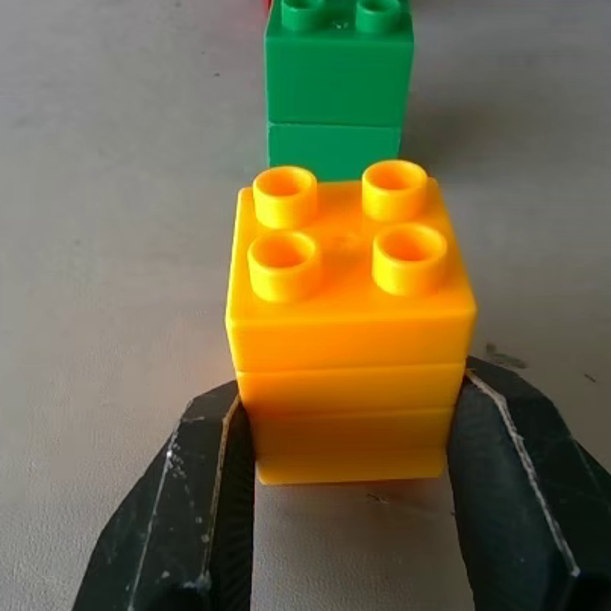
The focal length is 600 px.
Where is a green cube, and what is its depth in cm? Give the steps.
Pixel: (338, 47)
Edge pixels: (266, 60), (411, 60)
Span in pixels = 411 - 266 = 145 px
Actual span ≈ 3.1 cm
Depth = focal length * actual span / span in pixels = 600 * 3.1 / 145 = 12.8 cm
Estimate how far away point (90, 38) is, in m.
0.192
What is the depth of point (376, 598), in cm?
8.8
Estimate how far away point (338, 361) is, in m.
0.084
